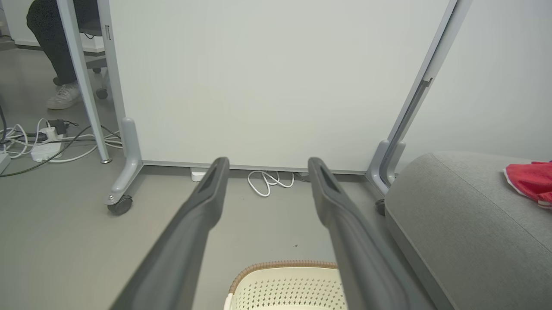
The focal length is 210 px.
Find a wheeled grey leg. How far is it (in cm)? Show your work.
Position in the image: (115, 198)
Edges: (117, 214), (135, 127)
Apparent span = √((135 − 117)² + (214 − 127)²) = 89 px
Real span ≈ 27.5 cm
Distance = focal length × real span ÷ apparent span = 210 × 27.5 ÷ 89 = 64.9 cm
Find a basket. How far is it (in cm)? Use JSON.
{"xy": [286, 284], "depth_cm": 44.5}
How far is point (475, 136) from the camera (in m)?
0.882
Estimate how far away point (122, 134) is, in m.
0.679
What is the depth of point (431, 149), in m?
0.893
